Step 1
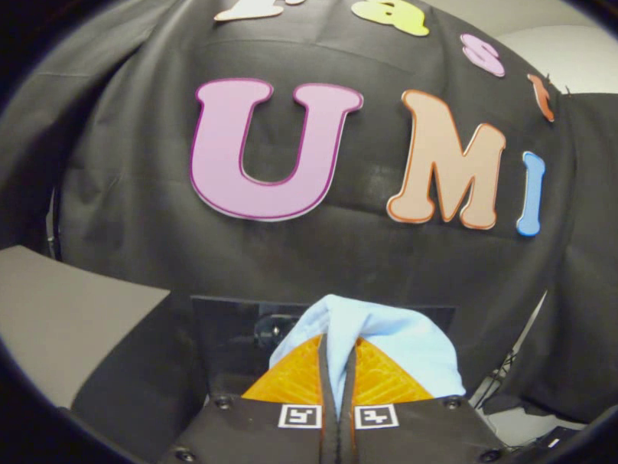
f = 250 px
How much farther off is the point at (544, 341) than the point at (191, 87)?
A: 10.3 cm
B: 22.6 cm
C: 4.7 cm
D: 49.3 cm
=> B
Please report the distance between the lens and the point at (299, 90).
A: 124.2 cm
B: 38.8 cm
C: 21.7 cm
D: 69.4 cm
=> B
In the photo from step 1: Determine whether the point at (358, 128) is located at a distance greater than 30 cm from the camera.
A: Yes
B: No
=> A
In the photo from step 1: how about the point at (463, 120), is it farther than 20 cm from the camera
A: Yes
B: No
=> A
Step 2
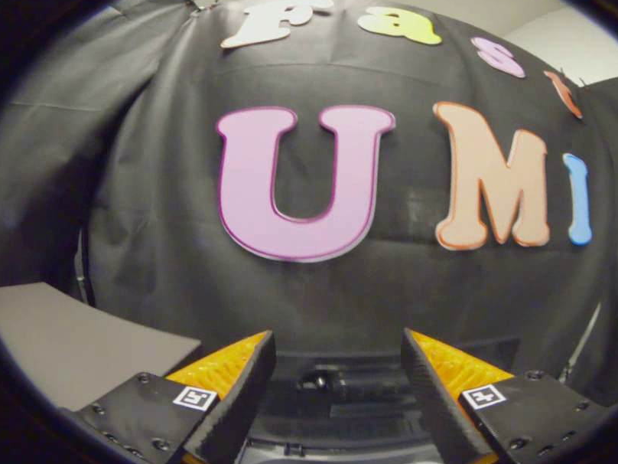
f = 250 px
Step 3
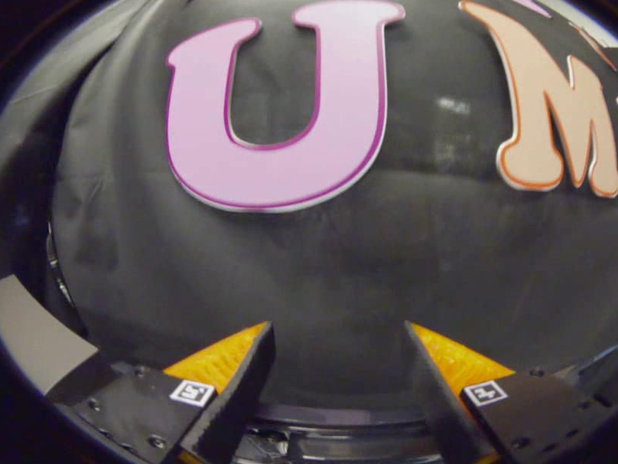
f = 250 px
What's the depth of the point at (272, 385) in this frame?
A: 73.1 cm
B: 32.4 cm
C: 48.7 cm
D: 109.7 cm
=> B
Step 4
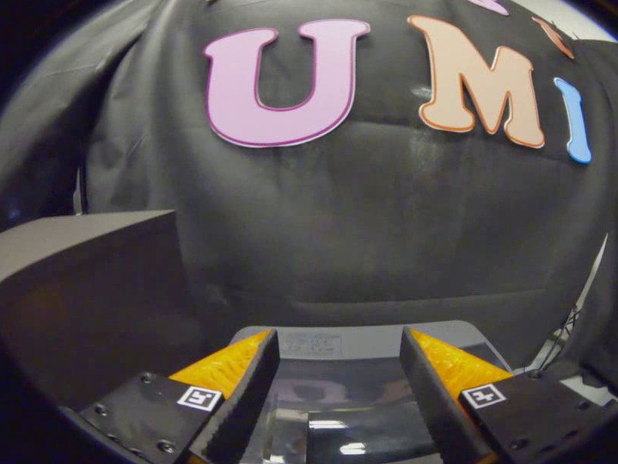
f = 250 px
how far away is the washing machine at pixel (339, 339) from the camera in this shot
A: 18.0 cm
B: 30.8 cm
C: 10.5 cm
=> B
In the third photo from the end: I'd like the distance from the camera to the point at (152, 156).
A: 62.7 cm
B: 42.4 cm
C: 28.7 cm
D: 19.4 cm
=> B
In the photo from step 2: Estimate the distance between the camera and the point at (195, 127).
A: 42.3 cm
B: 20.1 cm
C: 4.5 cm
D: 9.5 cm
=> A
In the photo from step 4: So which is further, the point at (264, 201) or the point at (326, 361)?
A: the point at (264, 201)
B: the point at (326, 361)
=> A
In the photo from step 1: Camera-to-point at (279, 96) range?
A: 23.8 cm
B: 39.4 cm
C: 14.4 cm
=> B
